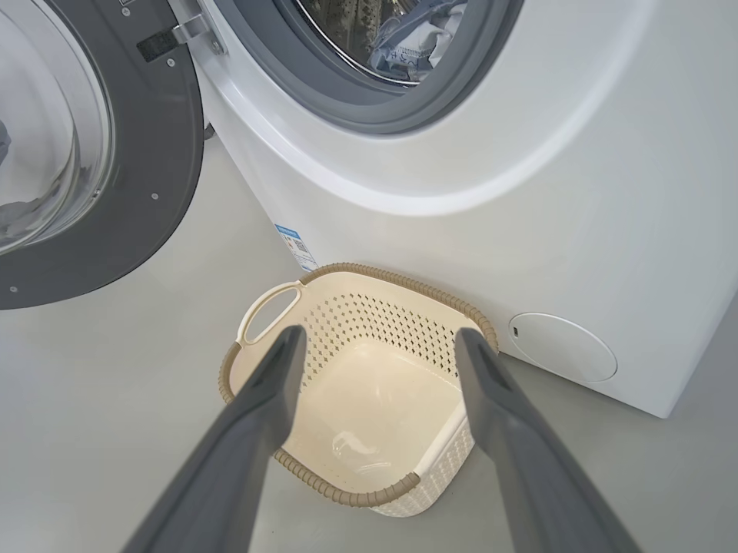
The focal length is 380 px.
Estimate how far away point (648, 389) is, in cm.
31.3
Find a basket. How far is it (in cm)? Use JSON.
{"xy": [378, 444], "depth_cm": 44.0}
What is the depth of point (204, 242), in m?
0.911
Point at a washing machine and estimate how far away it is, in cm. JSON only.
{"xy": [525, 150], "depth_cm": 24.6}
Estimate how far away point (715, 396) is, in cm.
34.9
